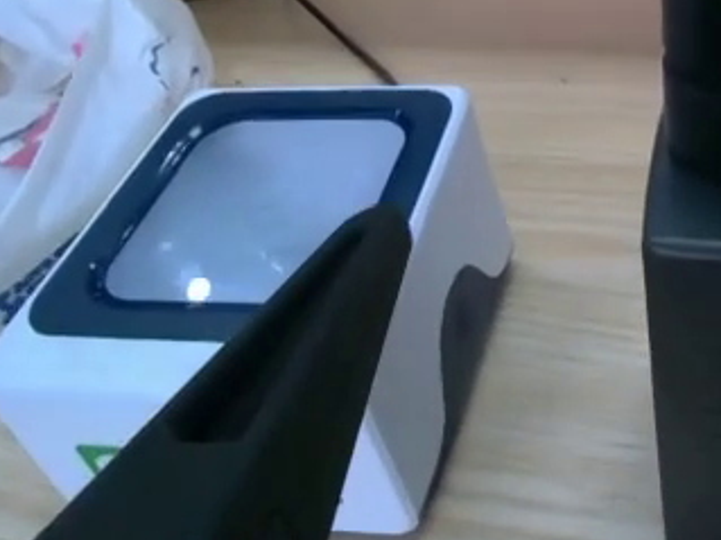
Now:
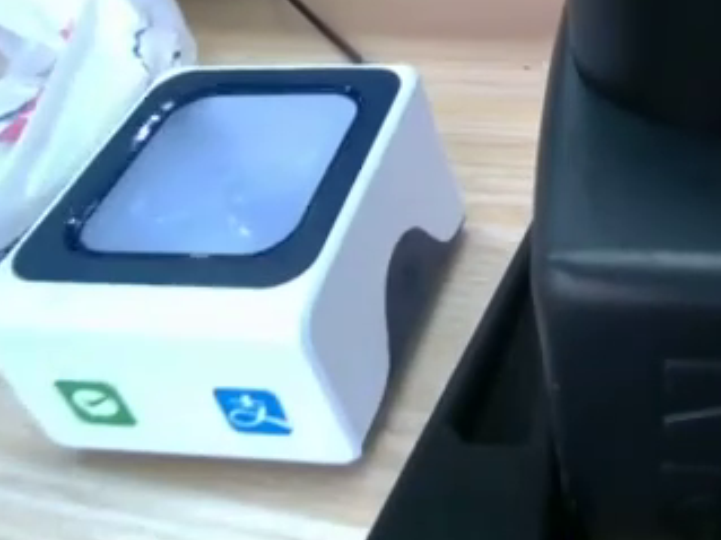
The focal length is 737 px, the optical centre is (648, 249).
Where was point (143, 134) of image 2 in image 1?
[170, 163]
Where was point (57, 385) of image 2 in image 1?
[79, 449]
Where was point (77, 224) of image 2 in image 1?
[100, 269]
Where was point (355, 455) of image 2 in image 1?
[413, 524]
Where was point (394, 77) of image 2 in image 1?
[444, 100]
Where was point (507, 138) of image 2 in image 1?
[546, 160]
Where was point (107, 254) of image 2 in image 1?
[134, 303]
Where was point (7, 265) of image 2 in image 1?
[24, 316]
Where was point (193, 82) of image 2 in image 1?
[222, 105]
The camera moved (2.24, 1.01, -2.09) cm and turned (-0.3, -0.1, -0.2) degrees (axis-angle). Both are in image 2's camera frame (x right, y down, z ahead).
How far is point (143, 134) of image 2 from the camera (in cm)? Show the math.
Match in image 1: (170, 163)
Lens distortion: small
Corrected for the turn = (170, 163) rotated by (0.3, 0.1, 0.2) degrees = (172, 158)
Parallax in x = 172 - 143 = 29 px
Pixels from centre = 172 - 648 = -476 px
Depth = (focal length * move right - pixels from centre * move ahead) / parallax = (737 * 2.24 - (-476) * (-2.09)) / 29 = (1650.88 - 994.84) / 29 = 656.04 / 29 = 22.6 cm
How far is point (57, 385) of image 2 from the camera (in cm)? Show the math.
Match in image 1: (79, 449)
Lens distortion: small
Corrected for the turn = (79, 449) rotated by (0.3, 0.1, 0.2) degrees = (81, 443)
Parallax in y = 443 - 385 = 58 px
Pixels from centre = 443 - 249 = 194 px
Depth = (focal length * move down - pixels from centre * move ahead) / parallax = (737 * 1.01 - 194 * (-2.09)) / 58 = (744.37 - (-405.46)) / 58 = 1149.83 / 58 = 19.8 cm
